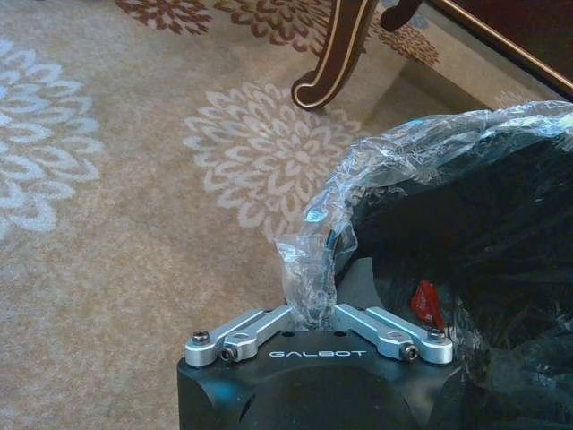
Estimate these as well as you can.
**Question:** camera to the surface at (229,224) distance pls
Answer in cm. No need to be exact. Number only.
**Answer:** 56

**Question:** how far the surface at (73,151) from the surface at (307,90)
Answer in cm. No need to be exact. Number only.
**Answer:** 47

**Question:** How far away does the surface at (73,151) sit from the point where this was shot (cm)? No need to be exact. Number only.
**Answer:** 53

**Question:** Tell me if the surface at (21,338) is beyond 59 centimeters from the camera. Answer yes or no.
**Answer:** No

